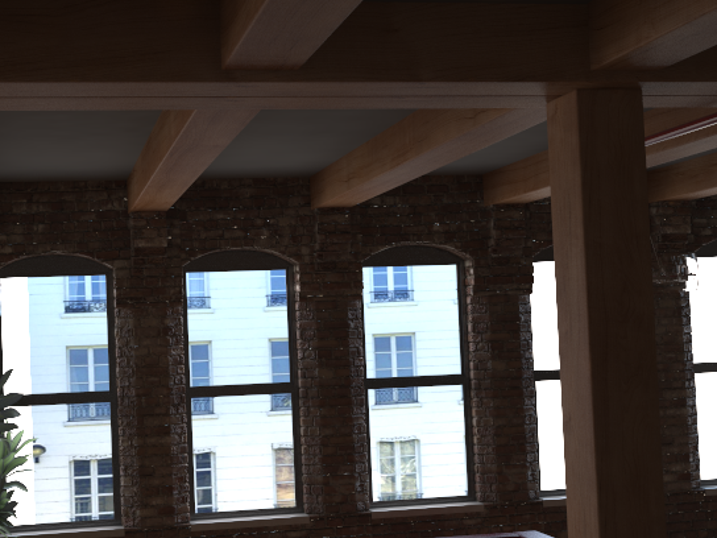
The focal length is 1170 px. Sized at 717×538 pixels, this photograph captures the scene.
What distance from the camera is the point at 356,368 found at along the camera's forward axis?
31.2ft

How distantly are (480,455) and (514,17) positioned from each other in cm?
572

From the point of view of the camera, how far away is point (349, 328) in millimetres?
9471

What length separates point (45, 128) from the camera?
21.9ft

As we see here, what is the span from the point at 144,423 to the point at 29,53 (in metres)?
5.26

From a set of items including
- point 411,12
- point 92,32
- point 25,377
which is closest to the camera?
point 92,32

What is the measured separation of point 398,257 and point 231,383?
1.74 metres

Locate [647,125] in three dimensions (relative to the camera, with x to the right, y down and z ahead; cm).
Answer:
(173, -86, 722)

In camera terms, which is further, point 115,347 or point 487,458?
point 487,458

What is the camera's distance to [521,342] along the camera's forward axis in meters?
9.85

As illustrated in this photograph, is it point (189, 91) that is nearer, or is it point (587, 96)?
point (189, 91)

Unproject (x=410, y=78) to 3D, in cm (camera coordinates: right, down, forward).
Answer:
(20, -73, 451)

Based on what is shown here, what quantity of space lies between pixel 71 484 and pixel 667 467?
497 centimetres

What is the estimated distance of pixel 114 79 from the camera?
4.21 m

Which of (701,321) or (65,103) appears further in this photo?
(701,321)

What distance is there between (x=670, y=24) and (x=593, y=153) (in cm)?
80

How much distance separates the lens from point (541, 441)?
10.0 meters

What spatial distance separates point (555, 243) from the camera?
199 inches

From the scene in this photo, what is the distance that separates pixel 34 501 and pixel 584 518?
17.6 ft

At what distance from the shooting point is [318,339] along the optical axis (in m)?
9.38

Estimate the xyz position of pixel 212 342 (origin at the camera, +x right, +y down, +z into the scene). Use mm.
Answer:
(-1176, 591, 9353)

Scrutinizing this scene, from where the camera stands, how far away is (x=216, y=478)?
927cm

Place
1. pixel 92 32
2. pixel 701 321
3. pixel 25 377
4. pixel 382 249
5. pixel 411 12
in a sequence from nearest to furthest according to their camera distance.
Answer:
pixel 92 32 → pixel 411 12 → pixel 25 377 → pixel 382 249 → pixel 701 321
